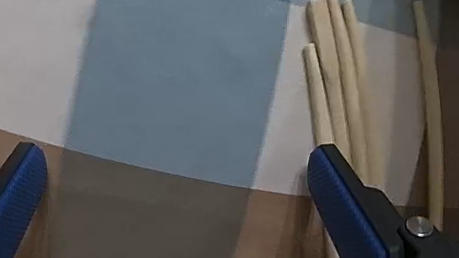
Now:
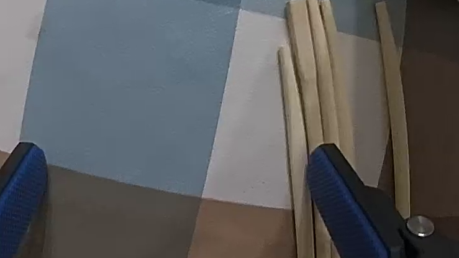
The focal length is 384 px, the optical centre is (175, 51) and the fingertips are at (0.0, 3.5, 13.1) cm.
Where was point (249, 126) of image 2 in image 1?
[296, 120]
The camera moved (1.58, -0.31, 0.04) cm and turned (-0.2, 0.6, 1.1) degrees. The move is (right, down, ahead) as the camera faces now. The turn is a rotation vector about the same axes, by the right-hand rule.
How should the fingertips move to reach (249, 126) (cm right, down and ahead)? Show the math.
Match in image 1: (296, 120)
Lens distortion: too large to triangulate
Depth by eye ~ 12.1 cm
Right of the camera = (x - centre x) * depth / focal length = (249 - 175) * 12.1 / 384 = 2.3 cm
Down from the camera = (y - centre y) * depth / focal length = (126 - 51) * 12.1 / 384 = 2.4 cm
Offset = (right, down, depth) - fingertips = (2.3, 2.4, 12.1) - (0.0, 3.5, 13.1) = (2.3, -1.1, -1.0) cm
Is that point where the fingertips would close? maybe
